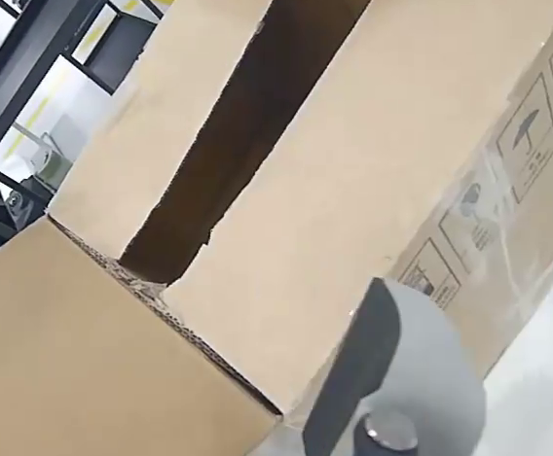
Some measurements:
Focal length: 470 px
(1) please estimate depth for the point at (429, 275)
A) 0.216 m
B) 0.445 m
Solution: A
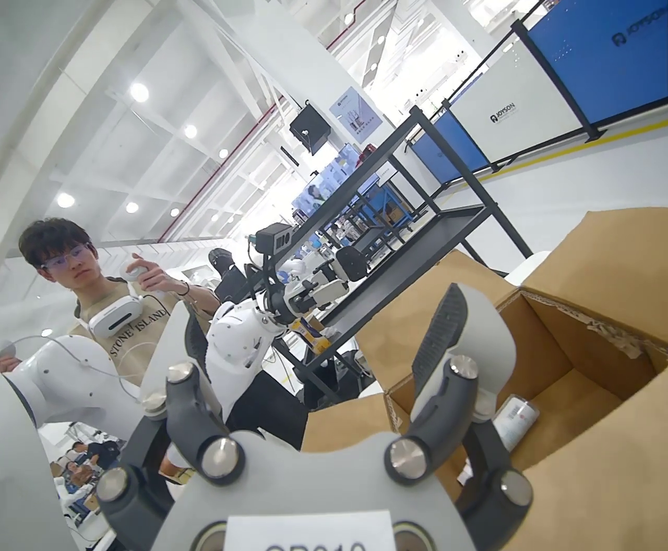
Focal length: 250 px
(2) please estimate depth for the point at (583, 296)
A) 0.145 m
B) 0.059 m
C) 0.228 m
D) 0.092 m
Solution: C
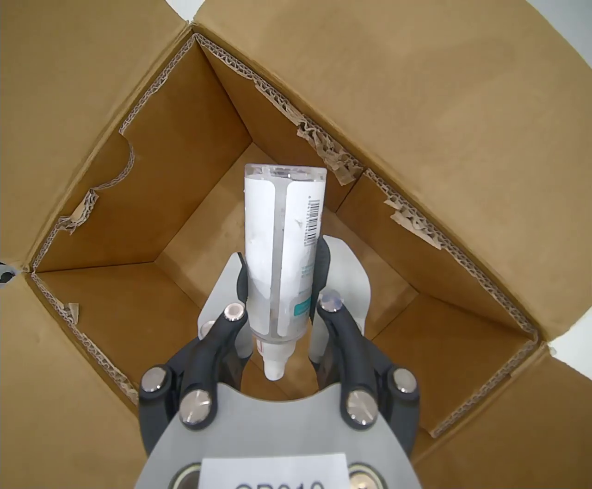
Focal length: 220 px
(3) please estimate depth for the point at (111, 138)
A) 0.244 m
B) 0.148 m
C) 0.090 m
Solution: B
